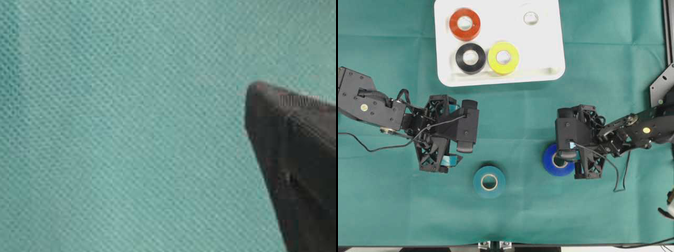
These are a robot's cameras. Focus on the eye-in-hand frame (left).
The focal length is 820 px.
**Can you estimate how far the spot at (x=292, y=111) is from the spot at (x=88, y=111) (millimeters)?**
Estimated: 80 mm.

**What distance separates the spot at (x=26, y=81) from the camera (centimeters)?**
20.4 cm from the camera.

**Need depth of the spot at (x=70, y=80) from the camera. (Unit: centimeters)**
About 20.6 cm.

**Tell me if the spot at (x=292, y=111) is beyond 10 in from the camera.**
no

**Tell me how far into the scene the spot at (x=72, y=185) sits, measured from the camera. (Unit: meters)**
About 0.210 m from the camera.

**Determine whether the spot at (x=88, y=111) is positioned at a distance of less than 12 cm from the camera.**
no

